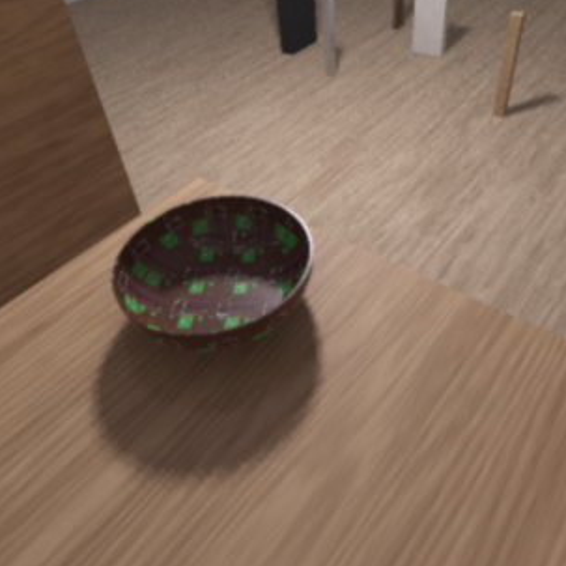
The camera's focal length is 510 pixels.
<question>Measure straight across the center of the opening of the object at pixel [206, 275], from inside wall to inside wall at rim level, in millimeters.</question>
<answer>239 millimeters</answer>
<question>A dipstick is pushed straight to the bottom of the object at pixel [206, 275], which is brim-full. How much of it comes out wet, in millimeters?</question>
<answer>70 millimeters</answer>
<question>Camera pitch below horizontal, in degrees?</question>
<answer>45 degrees</answer>
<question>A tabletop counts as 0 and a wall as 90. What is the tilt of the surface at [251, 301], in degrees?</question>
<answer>0 degrees</answer>
